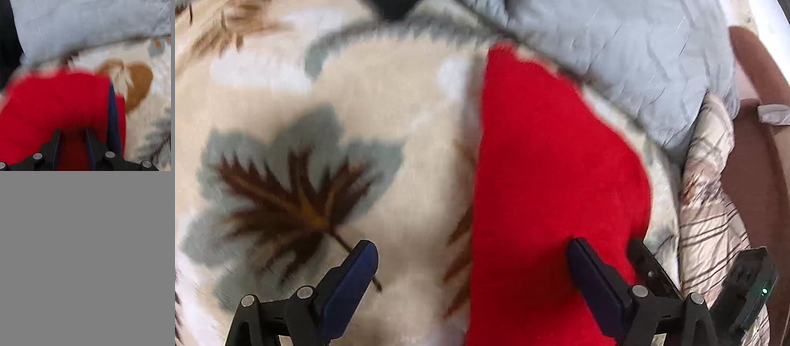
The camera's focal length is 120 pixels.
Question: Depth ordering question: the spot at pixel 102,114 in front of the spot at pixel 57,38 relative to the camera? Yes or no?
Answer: Yes

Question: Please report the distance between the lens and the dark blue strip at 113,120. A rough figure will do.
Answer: 12 centimeters

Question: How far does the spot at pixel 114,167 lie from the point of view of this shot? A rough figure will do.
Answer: 6 centimeters

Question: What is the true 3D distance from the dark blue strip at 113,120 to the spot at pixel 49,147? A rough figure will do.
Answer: 7 centimeters

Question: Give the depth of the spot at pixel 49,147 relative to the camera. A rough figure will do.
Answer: 8 centimeters

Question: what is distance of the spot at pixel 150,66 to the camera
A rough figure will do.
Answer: 19 centimeters

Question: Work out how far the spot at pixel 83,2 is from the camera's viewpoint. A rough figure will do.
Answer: 22 centimeters

